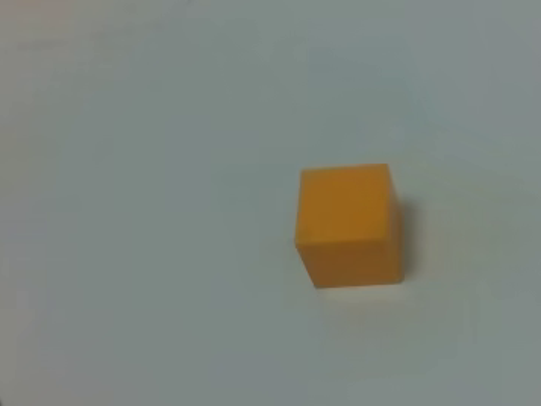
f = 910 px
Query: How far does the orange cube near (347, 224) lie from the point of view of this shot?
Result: 0.375 metres
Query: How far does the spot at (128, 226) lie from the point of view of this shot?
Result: 0.471 metres
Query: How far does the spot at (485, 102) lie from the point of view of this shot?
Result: 0.455 metres
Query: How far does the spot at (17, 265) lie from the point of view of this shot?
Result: 0.475 metres
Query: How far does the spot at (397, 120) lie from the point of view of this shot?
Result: 0.464 metres
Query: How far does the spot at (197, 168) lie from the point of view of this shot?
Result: 0.482 metres
